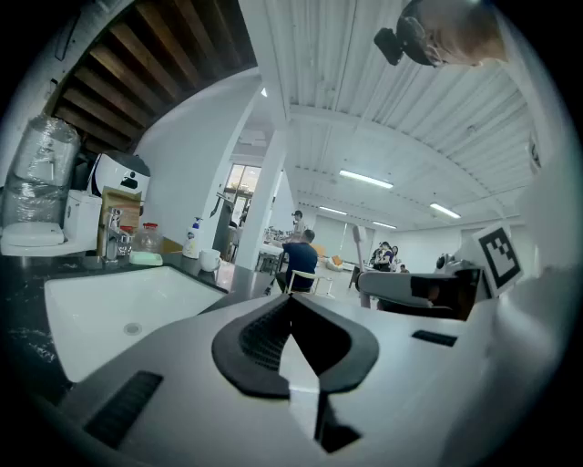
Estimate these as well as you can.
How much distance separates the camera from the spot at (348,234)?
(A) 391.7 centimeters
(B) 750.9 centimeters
A
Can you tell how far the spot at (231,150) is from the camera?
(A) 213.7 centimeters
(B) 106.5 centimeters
B
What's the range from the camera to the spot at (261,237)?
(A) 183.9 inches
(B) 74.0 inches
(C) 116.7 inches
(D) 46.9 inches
B
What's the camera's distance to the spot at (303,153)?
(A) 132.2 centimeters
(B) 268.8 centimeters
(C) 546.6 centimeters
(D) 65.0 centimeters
B
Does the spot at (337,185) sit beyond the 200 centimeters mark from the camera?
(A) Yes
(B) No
A
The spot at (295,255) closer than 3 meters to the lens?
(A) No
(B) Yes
B
